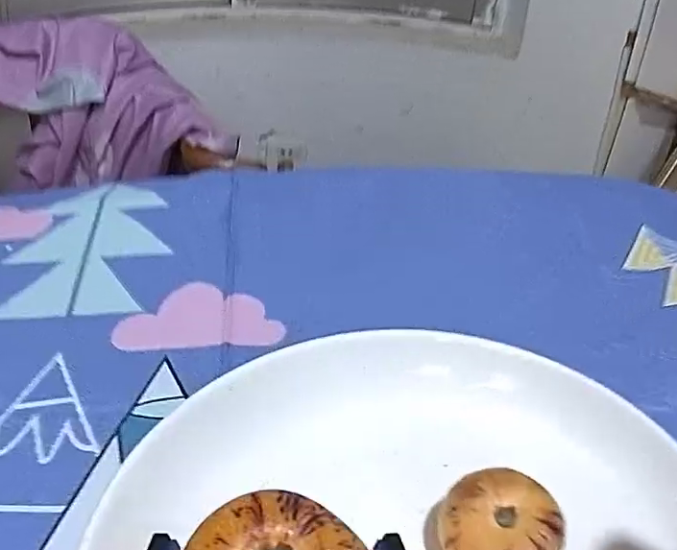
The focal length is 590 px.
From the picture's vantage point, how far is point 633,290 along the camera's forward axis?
378 millimetres

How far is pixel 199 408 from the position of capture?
206 millimetres

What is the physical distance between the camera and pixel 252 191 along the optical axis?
39.6 cm

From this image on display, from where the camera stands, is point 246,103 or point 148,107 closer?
point 148,107

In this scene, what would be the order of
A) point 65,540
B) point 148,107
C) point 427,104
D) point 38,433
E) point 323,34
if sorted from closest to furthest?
point 65,540 < point 38,433 < point 148,107 < point 323,34 < point 427,104

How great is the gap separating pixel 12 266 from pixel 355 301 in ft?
0.668

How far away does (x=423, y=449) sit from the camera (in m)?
0.234

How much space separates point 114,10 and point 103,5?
0.093 ft

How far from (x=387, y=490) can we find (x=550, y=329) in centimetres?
16.1

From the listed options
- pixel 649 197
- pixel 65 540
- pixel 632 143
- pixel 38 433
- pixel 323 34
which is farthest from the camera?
pixel 632 143

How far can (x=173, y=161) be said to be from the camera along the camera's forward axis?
27.97 inches

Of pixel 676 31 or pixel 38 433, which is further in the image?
pixel 676 31

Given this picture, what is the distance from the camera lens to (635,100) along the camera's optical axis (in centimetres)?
127.7

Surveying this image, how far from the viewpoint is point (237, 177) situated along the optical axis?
411 millimetres

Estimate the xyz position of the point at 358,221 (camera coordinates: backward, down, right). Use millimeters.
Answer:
(-383, -35, 13)

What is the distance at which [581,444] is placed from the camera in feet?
0.773

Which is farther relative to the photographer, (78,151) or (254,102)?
(254,102)

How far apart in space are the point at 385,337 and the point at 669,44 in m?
1.368

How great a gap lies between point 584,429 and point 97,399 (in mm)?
218

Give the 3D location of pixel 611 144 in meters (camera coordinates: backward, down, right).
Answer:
(-1.357, -0.355, 0.681)

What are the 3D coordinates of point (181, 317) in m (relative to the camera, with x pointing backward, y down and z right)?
(-0.294, 0.020, -0.080)

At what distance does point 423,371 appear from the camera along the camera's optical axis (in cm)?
24.7

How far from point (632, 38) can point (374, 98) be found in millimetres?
644
